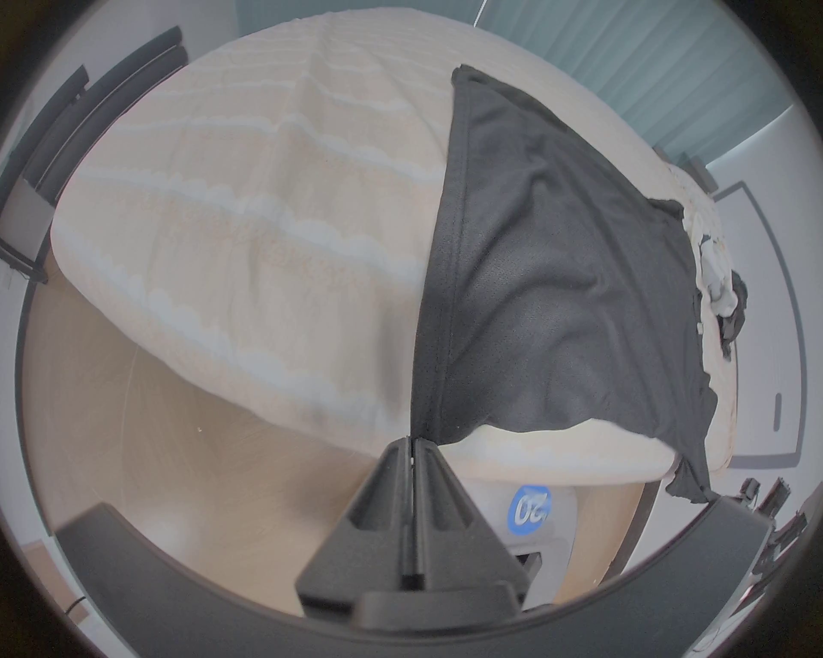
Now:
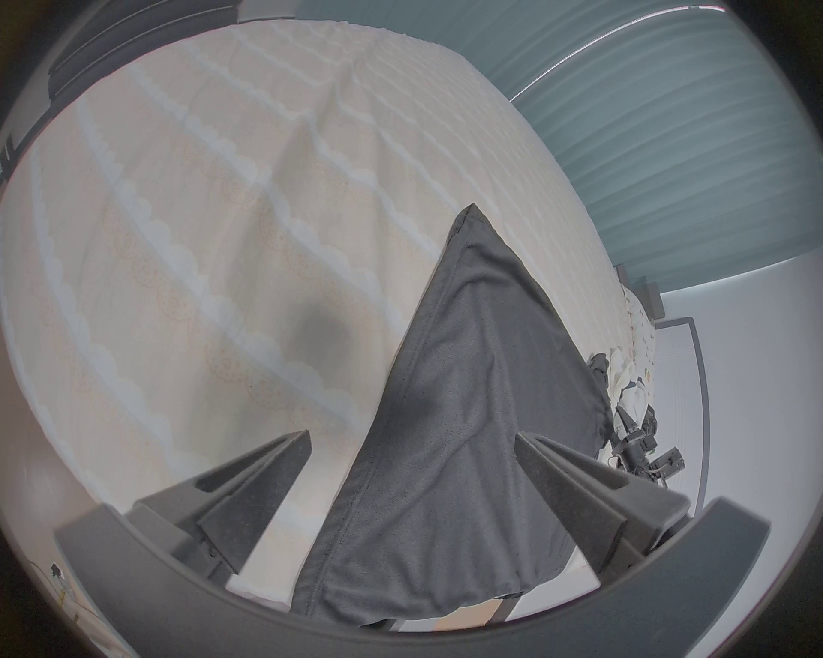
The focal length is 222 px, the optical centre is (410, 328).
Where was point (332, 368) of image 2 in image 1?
[392, 147]
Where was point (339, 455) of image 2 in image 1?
[417, 201]
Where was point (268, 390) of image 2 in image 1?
[342, 161]
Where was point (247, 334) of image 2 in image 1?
[318, 136]
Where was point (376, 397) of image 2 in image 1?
[438, 162]
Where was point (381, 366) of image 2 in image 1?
[433, 145]
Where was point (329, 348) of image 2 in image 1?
[385, 137]
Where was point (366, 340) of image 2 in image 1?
[414, 132]
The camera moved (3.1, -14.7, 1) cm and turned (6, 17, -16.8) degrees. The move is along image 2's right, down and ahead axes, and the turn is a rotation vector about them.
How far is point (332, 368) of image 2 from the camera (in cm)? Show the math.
In image 1: (392, 147)
Lens distortion: too large to triangulate
Depth by eye: about 13.4 cm
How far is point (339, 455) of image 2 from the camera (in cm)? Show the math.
In image 1: (417, 201)
Lens distortion: too large to triangulate
Depth by eye: about 12.5 cm
